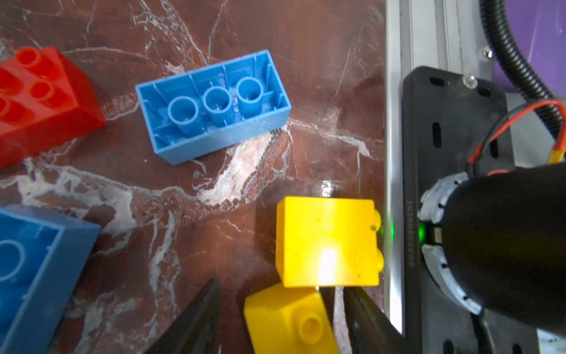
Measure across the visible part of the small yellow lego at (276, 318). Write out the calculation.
Real span ≈ 3.6 cm
Opposite edges: (245, 318), (328, 318)
Apparent span = 328 - 245 = 83 px
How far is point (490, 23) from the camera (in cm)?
11.7
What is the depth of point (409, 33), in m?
0.15
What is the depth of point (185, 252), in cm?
10.0
